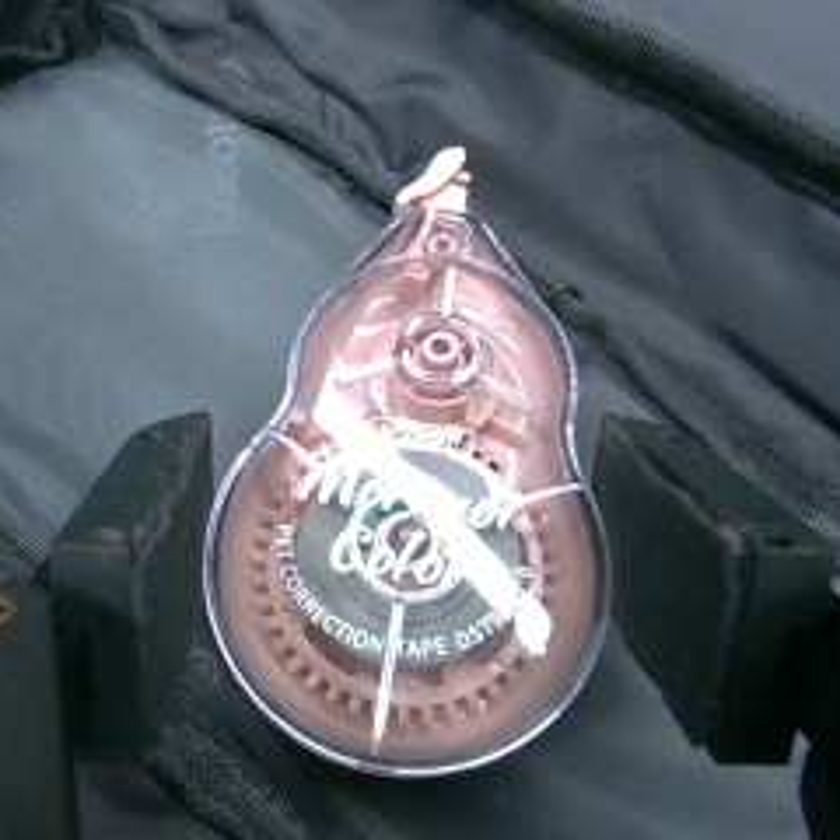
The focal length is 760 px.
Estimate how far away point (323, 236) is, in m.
0.143
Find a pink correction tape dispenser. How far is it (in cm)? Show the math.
Position in the image: (407, 565)
Endpoints: (222, 497), (571, 441)
Size in pixels = √((571 - 222)² + (497 - 441)²) = 353 px
Actual size ≈ 4.2 cm
Depth = focal length × actual size / size in pixels = 760 × 4.2 / 353 = 9.0 cm
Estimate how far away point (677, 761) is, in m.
0.109
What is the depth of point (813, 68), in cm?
10.7
